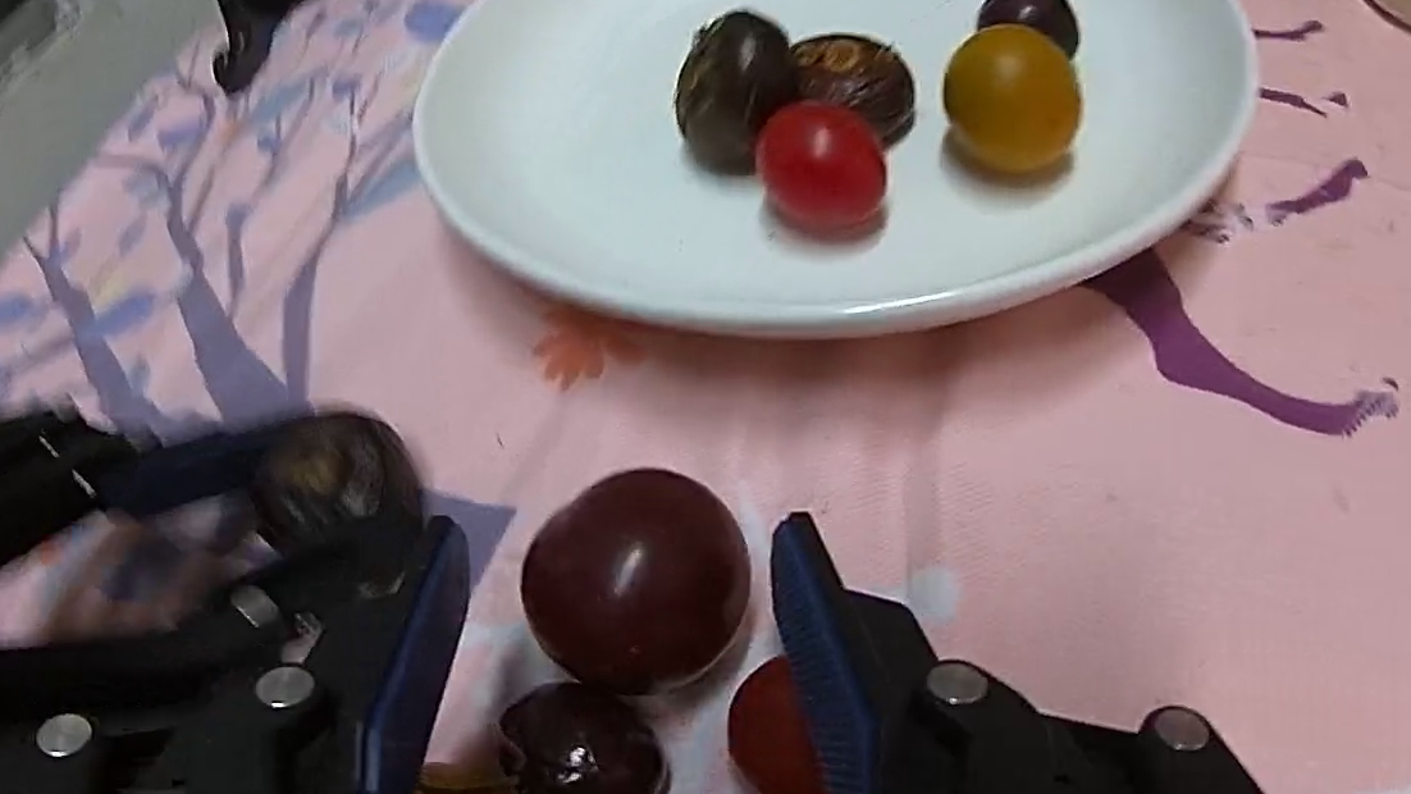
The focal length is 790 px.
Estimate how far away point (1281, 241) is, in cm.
14.9
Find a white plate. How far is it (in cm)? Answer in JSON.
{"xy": [546, 132], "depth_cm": 25.2}
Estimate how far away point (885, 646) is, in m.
0.09
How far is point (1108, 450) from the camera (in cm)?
14.0
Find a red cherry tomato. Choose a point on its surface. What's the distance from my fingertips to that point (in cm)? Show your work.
Where the fingertips would meet: at (631, 553), depth: about 12.9 cm
Red cherry tomato: at (816, 155), depth: about 17.2 cm
Forward = object depth - fingertip depth = 17.2 - 12.9 = 4.3 cm
Right of the fingertips: about 4.2 cm
Down from the fingertips: about -7.7 cm
Straight-line distance = sqrt(forward^2 + right^2 + down^2) = sqrt(4.3^2 + 4.2^2 + (-7.7)^2) = 9.8 cm
